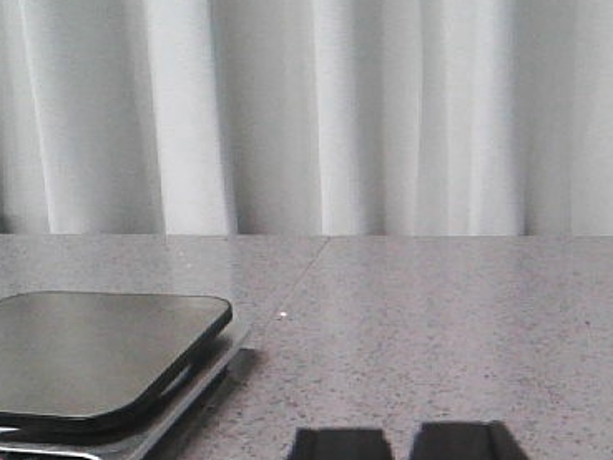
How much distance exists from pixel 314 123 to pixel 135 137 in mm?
180

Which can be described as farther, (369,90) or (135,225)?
(135,225)

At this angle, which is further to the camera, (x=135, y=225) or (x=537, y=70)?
(x=135, y=225)

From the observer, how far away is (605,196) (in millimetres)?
712

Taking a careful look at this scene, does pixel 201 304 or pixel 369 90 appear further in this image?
pixel 369 90

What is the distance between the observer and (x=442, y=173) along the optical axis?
29.01 inches

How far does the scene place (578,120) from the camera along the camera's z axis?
70.5 centimetres

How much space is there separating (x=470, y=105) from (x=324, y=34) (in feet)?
0.457

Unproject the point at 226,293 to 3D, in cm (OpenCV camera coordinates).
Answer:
(-5.7, 4.6, 59.9)

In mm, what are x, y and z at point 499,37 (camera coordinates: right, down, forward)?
(160, -160, 675)

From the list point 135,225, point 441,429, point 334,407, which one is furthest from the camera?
point 135,225

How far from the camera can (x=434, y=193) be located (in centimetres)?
74.2

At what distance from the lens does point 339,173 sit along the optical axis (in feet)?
2.418

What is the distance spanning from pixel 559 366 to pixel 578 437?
0.261 ft

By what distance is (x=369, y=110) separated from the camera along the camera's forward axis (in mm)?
728

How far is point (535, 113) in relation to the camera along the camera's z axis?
0.703 metres

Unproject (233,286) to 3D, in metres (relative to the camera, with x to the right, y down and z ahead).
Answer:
(-0.054, 0.042, 0.611)

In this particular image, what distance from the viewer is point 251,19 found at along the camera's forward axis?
0.743 metres

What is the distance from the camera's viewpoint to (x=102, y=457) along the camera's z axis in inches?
12.95

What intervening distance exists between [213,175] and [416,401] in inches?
15.60

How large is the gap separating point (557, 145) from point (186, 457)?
0.475m

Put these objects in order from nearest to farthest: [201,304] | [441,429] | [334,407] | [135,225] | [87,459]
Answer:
[441,429] < [87,459] < [334,407] < [201,304] < [135,225]

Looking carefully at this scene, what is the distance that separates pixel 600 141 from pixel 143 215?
0.436 m
